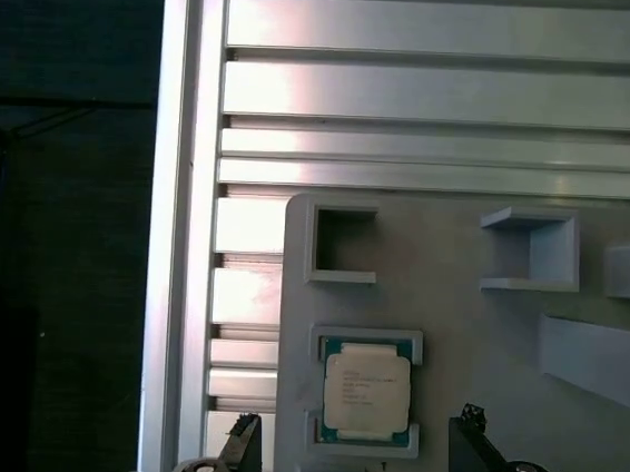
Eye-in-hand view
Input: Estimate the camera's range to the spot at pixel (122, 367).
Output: Roughly 1.078 m.
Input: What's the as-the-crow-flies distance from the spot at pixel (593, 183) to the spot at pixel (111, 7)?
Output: Roughly 1.286 m.
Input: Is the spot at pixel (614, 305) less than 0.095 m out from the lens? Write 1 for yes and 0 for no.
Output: 0
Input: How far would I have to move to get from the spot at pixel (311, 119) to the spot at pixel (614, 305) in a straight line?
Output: Roughly 0.198 m.
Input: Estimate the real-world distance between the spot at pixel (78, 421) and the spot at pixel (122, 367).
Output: Roughly 0.171 m.
